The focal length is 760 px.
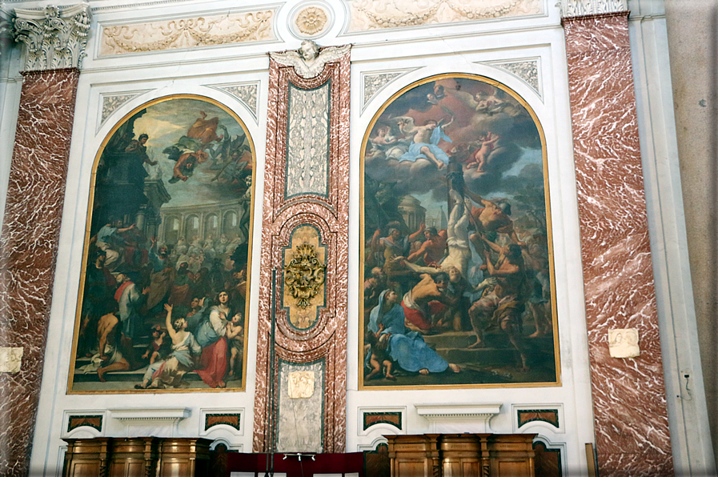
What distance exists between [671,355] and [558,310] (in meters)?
1.52

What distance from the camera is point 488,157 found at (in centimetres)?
1127

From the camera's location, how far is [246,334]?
11062 millimetres

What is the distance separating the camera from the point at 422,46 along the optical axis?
12.0 m

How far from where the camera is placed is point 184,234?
1173 centimetres

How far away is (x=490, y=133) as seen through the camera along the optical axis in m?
11.4

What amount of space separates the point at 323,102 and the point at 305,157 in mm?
957

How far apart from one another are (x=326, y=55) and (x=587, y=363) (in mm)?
6157

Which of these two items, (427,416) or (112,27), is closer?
(427,416)

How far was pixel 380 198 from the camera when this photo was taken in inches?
448

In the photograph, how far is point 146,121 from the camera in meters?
12.5

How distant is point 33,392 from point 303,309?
419 centimetres

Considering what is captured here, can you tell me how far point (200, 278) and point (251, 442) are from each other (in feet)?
8.45

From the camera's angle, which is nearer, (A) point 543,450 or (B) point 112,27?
(A) point 543,450

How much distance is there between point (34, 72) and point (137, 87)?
1.85 metres

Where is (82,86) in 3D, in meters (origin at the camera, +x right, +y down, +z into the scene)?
(-4.66, -2.57, 12.84)

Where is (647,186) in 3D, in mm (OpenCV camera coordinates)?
(4037, -721, 10633)

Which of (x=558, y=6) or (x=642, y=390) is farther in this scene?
(x=558, y=6)

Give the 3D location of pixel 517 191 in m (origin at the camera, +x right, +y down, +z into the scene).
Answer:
(2.30, -0.68, 11.03)

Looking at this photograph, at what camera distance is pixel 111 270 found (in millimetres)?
11758

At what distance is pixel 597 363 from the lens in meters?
9.94
